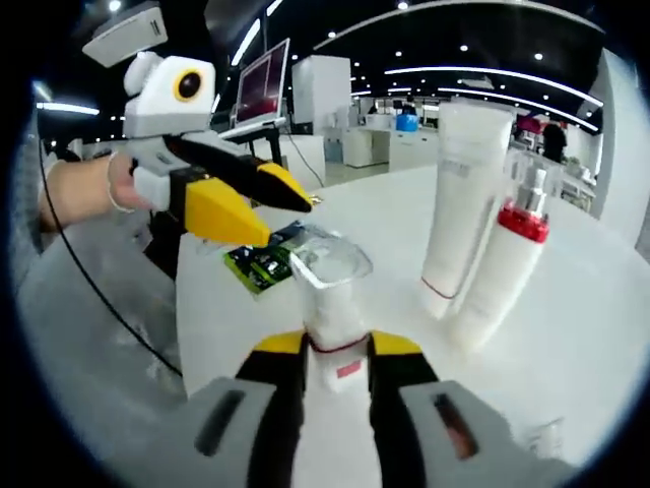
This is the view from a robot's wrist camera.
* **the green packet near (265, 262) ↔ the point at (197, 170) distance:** 7.5 inches
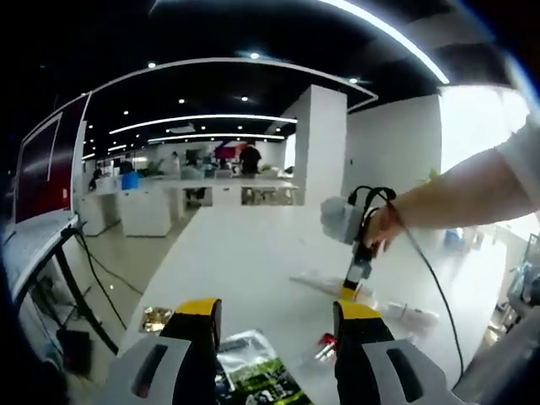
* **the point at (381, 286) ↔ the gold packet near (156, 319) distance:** 19.3 inches
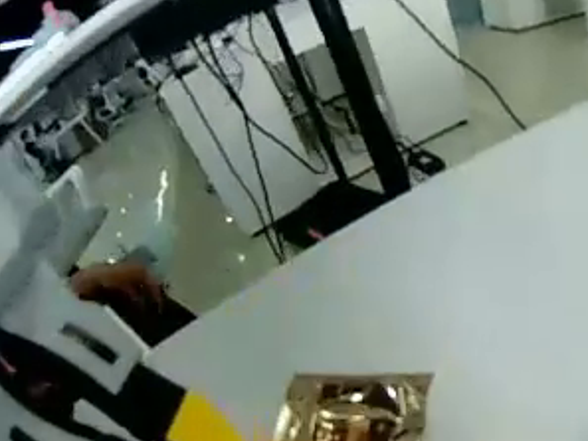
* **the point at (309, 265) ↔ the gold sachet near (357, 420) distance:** 4.3 inches
